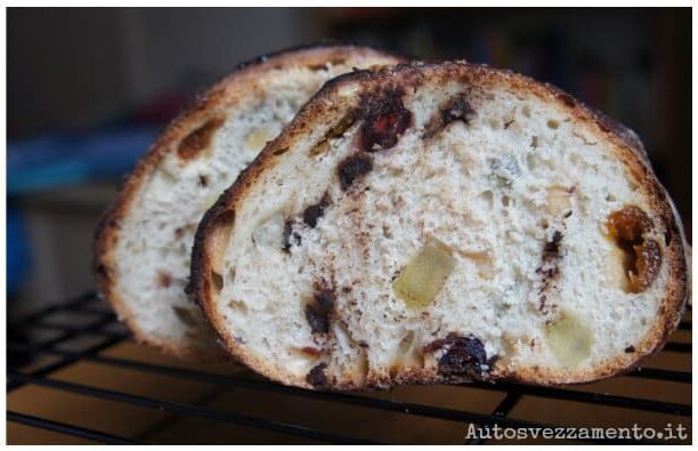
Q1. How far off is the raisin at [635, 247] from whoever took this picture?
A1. 0.294 m

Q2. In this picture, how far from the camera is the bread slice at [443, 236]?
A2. 0.301 m

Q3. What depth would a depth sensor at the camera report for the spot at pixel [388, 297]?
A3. 0.305 m

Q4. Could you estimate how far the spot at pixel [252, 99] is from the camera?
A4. 0.335 m

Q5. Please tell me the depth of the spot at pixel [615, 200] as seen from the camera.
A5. 0.294 m

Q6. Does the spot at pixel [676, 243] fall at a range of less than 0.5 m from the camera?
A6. Yes

